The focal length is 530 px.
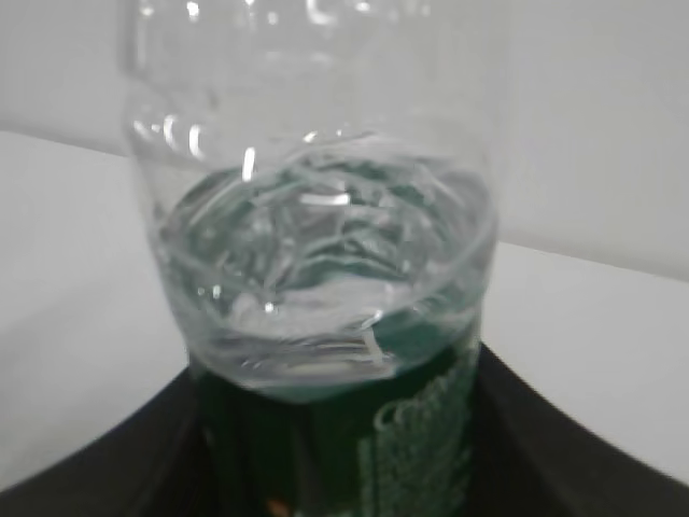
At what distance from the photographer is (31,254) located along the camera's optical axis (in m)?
0.48

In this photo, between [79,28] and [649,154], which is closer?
[649,154]

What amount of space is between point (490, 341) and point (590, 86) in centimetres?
20.3

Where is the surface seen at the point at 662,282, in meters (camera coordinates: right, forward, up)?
(0.253, 0.427, -0.035)

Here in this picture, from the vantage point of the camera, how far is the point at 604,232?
45.2 cm

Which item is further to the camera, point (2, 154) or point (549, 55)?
point (2, 154)

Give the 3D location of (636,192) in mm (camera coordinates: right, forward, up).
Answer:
(229, 422, 37)

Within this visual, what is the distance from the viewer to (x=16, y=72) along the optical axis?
653 millimetres

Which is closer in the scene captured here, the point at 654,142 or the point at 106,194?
the point at 654,142

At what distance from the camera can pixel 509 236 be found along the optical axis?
0.48 metres

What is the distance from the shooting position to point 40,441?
305mm

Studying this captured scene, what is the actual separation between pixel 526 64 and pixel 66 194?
1.622 ft

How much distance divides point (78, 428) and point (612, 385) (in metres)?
0.33

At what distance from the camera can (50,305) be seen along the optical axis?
417mm

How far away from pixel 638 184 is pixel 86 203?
53.3cm

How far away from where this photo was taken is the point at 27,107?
2.231 ft

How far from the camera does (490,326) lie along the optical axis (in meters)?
0.39
